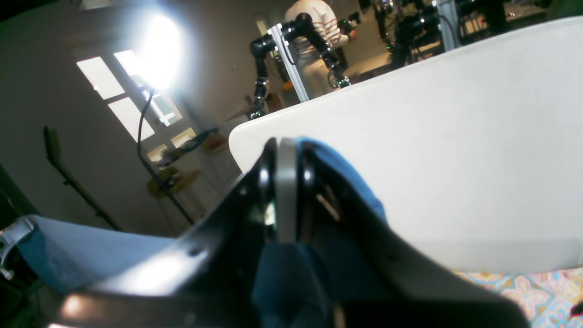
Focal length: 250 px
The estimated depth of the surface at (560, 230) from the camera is 0.44 m.
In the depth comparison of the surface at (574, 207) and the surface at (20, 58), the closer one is the surface at (574, 207).
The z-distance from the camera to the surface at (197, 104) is 3.17 m.
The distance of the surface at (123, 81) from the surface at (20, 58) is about 0.78 m.
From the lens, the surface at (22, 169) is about 2.08 m away.
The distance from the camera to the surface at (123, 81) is 2.68 m.
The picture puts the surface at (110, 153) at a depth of 2.54 m.
